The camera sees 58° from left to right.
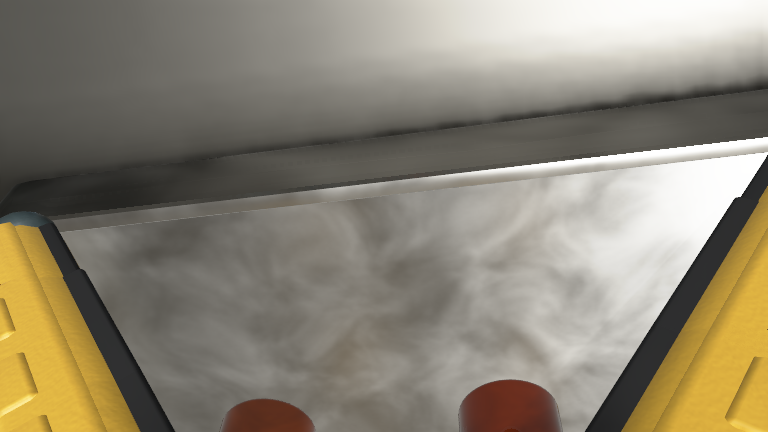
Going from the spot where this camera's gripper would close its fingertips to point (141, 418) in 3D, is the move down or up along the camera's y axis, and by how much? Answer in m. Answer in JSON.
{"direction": "down", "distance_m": 0.018}

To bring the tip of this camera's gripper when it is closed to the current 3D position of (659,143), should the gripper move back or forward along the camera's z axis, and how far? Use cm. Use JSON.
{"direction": "forward", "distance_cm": 20.6}

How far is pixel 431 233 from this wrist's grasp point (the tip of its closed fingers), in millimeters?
294

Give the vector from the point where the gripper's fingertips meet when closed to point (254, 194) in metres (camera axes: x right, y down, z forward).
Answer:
(-0.067, -0.015, 0.221)

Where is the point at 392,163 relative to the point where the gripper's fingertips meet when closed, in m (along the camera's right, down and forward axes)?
(0.001, -0.031, 0.231)

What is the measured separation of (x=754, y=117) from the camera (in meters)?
0.33

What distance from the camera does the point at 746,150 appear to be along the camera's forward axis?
31.2 centimetres

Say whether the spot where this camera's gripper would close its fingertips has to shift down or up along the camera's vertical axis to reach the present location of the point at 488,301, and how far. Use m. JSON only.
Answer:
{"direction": "down", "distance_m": 0.050}

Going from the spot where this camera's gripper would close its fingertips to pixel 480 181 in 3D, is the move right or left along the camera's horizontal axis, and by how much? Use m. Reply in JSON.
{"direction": "right", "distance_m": 0.042}

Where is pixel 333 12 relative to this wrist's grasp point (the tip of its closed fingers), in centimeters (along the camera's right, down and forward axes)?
(-2.8, -10.3, 22.0)

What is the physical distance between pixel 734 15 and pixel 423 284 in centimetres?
22.4

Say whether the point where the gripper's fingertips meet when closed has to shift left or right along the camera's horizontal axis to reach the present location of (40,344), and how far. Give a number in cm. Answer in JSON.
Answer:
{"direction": "left", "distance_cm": 4.6}

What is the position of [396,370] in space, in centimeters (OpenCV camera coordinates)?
(0.9, 10.8, 48.4)

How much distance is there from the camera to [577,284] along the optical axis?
0.43m

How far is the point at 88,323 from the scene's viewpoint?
9.2 cm

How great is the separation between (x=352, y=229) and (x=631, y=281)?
0.572 ft

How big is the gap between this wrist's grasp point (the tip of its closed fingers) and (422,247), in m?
0.30

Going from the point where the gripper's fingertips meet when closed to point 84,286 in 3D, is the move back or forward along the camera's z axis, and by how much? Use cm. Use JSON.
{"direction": "back", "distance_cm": 2.0}

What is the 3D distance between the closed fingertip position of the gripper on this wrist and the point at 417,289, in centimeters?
32.3

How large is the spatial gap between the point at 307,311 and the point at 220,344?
0.07 m
